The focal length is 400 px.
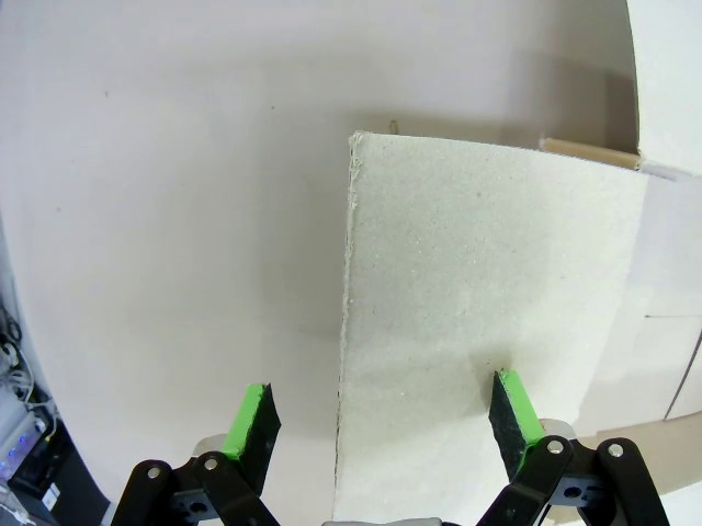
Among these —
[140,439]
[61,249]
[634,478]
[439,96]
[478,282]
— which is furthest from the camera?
[140,439]

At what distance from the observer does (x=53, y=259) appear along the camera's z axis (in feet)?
0.84

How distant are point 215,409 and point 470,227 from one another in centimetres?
27.0

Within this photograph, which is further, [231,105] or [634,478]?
[231,105]

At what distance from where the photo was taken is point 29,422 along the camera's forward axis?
1.41m

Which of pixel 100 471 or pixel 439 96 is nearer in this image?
pixel 439 96

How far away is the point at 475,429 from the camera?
14.6cm

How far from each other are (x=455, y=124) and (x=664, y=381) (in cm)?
31.8

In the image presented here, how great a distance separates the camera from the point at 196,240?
0.25m

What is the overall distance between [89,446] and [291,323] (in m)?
0.29

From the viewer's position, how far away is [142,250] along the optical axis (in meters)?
0.25

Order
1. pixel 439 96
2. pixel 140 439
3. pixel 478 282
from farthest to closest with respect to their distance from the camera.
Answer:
pixel 140 439 > pixel 439 96 > pixel 478 282

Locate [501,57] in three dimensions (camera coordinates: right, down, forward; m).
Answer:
(0.091, -0.127, 0.205)

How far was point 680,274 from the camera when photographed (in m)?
0.25

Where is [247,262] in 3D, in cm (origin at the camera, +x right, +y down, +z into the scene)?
(-6.8, -0.4, 25.5)

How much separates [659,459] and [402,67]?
0.39 m

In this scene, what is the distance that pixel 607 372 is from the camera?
28.2 cm

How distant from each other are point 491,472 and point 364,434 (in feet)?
0.23

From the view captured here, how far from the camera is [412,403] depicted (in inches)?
5.41

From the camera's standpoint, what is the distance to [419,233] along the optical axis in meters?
0.12

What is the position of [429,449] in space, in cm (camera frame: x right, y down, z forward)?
(3.1, 7.3, 14.7)

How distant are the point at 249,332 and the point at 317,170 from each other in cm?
12.3
